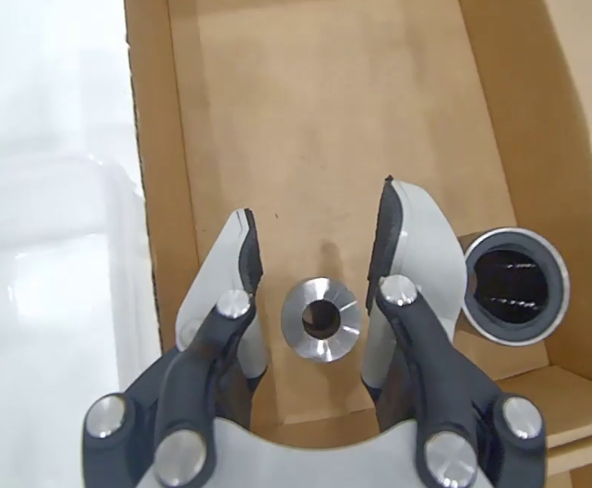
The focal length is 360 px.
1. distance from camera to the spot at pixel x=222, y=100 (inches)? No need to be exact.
approx. 9in
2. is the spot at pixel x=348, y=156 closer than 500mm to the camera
yes
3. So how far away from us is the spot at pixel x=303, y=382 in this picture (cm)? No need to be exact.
approx. 22cm
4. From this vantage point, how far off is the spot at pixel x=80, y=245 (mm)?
approx. 227mm
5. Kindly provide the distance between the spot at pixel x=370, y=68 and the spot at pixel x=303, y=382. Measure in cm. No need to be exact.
approx. 20cm
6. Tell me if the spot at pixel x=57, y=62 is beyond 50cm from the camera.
no
